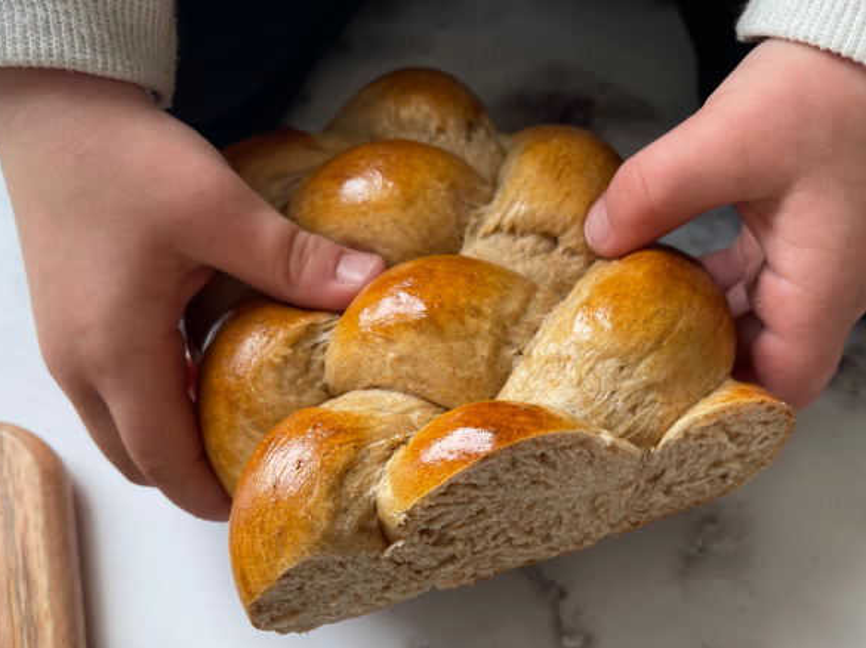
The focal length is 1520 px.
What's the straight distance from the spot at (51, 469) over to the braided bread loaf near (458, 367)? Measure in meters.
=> I get 0.16 m.
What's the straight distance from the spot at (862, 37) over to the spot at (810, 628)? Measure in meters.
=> I get 0.17 m.
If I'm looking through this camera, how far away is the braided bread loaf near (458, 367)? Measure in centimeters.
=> The camera is 38 cm from the braided bread loaf near (458, 367).
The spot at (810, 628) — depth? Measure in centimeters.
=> The depth is 44 cm.
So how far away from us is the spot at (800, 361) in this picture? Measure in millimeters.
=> I'd say 411 mm.
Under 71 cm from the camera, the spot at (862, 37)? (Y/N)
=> Y
